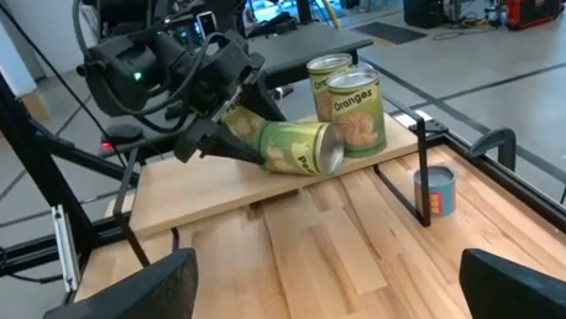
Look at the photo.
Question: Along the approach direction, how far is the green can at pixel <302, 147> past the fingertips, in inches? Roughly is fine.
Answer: 15 in

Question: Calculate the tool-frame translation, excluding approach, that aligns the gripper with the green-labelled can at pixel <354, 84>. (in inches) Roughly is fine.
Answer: Right: 2 in; up: 0 in

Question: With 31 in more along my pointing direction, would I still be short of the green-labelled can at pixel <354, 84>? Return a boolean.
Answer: False

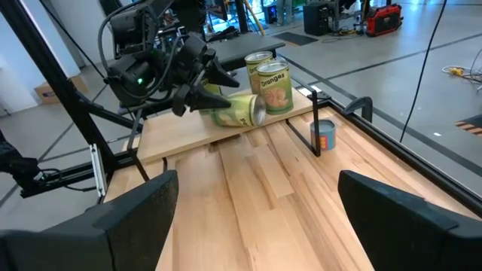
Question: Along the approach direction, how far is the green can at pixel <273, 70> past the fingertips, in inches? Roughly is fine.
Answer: 16 in

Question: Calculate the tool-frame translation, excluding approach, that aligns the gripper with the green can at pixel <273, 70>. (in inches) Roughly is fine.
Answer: Right: 2 in; up: 0 in

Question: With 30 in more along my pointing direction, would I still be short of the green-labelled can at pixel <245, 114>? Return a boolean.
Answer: False

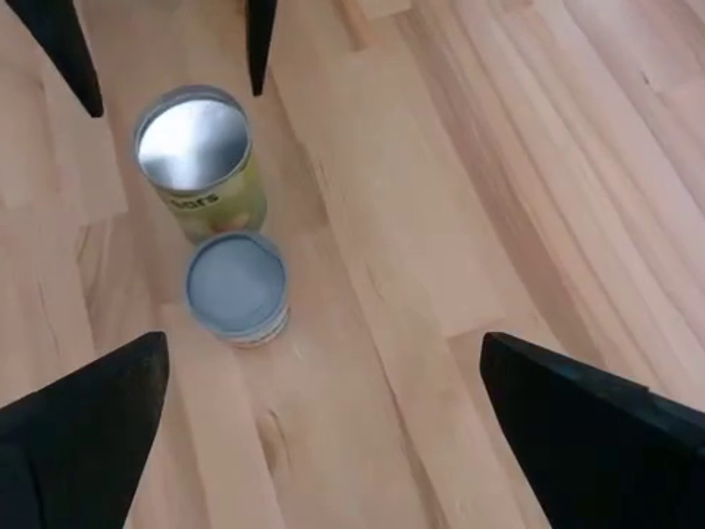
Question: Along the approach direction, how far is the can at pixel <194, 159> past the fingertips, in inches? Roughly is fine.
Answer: 7 in

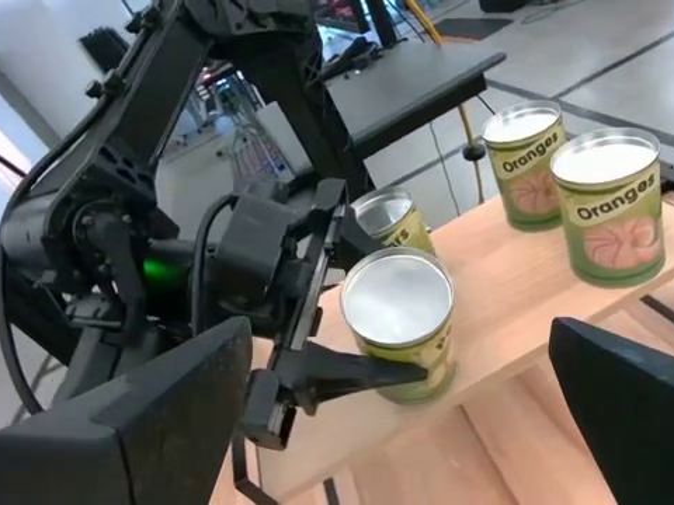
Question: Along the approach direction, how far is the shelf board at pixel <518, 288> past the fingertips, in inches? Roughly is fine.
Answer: 10 in

